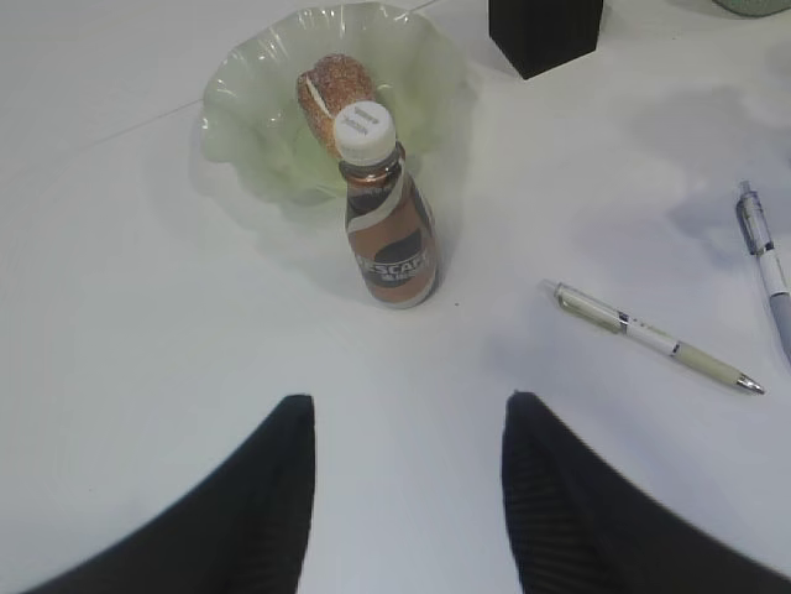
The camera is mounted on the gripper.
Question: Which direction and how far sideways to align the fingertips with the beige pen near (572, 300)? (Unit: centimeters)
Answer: 11.6 cm right

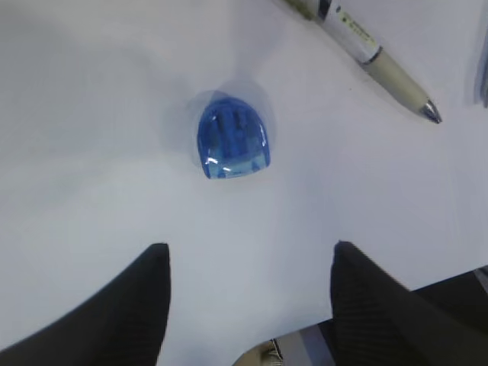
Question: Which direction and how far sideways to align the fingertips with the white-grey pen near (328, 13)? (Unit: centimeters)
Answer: 3.7 cm right

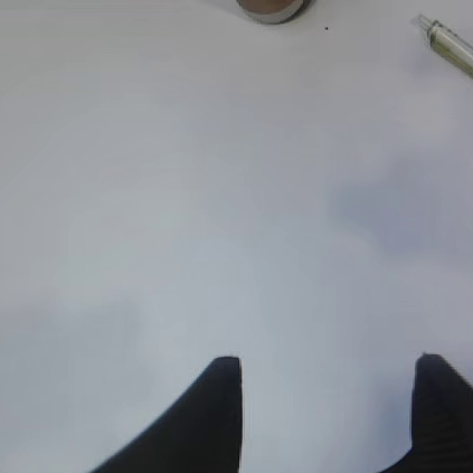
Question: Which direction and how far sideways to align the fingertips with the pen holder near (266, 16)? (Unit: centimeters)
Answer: 3.7 cm left

